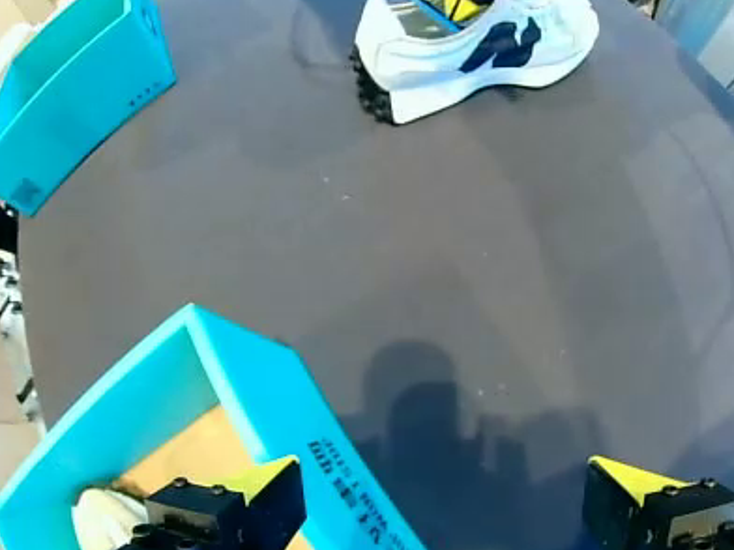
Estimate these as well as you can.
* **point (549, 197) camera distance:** 318 millimeters.
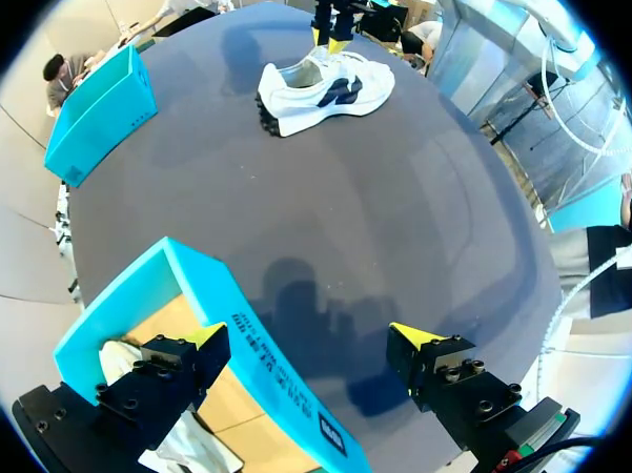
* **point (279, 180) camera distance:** 328 millimeters.
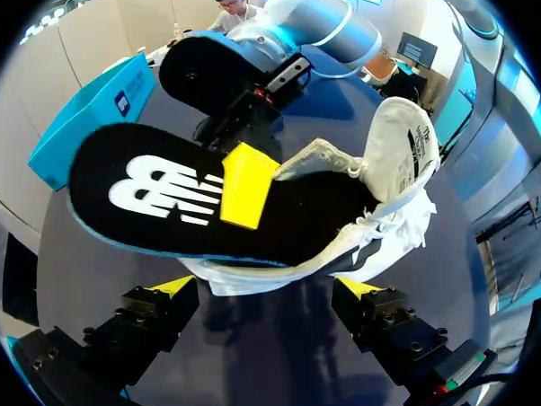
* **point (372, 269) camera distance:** 168 millimeters.
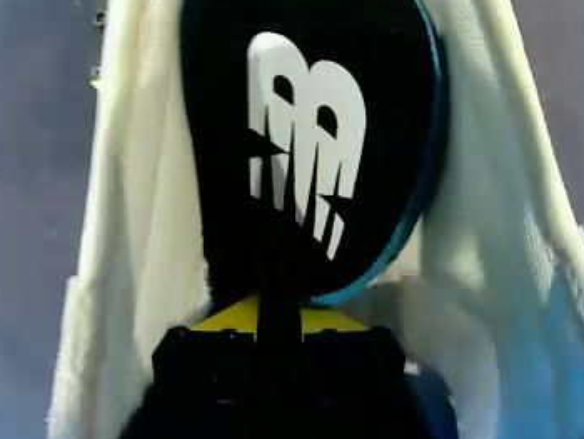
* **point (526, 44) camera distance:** 119 millimeters.
